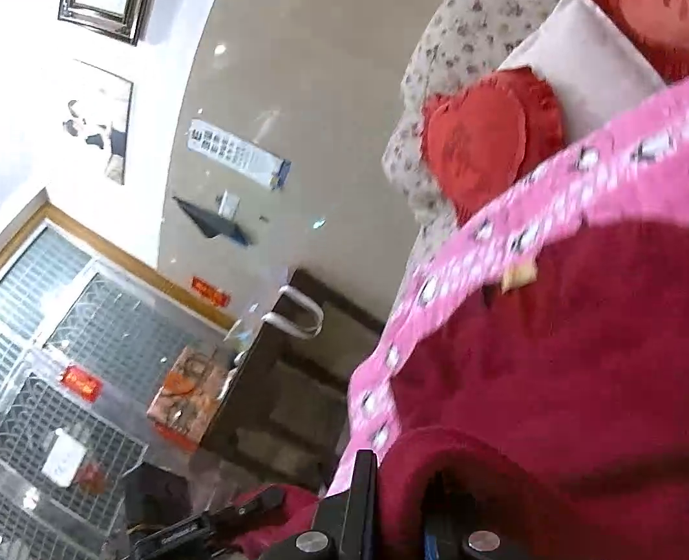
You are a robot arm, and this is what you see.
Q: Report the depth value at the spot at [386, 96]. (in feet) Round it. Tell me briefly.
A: Around 4 feet.
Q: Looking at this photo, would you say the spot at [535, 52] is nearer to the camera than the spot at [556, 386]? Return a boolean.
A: false
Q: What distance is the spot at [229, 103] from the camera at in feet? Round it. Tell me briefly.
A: Looks like 5 feet.
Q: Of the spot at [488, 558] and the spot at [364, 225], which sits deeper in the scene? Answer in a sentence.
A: The spot at [364, 225] is further.
